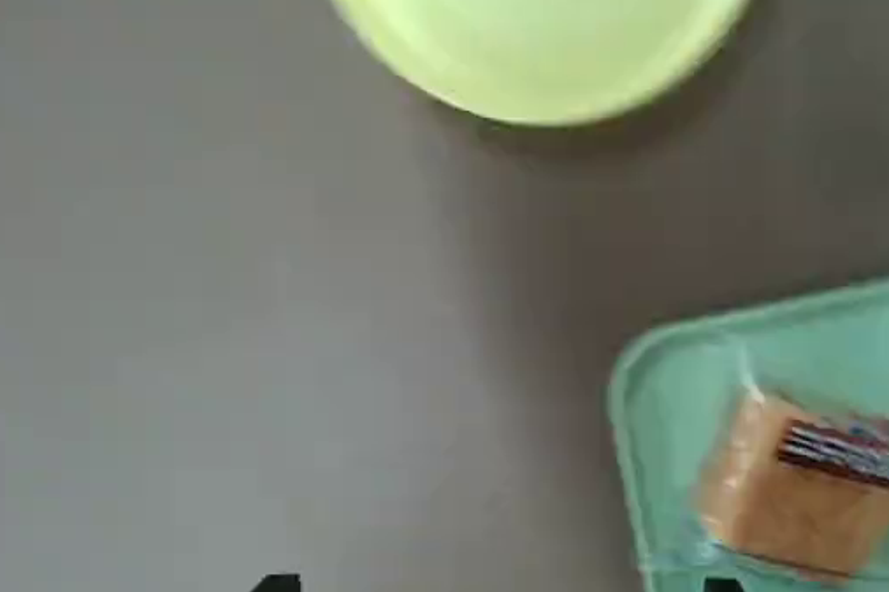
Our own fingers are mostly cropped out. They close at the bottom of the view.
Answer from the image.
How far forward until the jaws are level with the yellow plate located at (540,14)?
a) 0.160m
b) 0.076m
a
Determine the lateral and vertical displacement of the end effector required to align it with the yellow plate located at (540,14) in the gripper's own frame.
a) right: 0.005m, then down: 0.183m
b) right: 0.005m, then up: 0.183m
b
